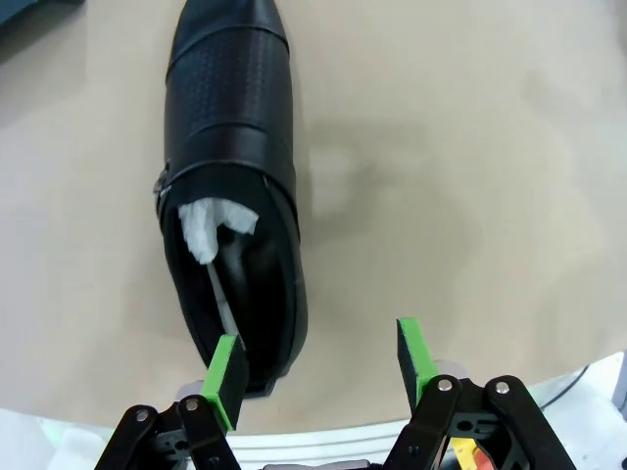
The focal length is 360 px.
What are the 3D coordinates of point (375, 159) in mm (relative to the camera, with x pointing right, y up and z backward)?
(43, 58, -245)

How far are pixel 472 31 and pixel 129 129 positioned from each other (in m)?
0.274

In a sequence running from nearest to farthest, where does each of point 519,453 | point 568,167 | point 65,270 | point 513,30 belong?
point 519,453, point 513,30, point 568,167, point 65,270

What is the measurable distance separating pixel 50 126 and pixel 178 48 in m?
0.147

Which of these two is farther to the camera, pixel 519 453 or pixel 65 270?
pixel 65 270

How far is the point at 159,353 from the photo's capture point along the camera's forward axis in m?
0.279

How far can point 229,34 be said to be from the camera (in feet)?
0.610

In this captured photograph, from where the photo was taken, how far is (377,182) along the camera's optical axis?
0.248 m

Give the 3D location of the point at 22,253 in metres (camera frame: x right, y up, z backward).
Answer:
(-0.282, -0.011, -0.260)

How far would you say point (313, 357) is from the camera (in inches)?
10.95

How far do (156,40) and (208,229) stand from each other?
17.0cm

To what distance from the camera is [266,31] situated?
19.1 centimetres

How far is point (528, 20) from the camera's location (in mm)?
216

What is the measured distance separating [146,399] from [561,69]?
0.480 metres

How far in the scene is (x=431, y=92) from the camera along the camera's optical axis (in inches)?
9.19

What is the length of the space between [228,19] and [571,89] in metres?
0.277

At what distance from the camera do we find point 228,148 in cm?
15.8

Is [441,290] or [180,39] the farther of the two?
[441,290]

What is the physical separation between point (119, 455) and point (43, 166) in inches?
10.99

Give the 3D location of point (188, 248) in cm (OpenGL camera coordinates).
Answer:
(-6.5, -0.4, -17.5)

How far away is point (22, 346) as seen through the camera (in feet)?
0.926

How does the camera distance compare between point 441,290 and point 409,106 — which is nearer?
point 409,106

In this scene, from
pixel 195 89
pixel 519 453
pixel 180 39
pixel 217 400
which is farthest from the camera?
pixel 180 39
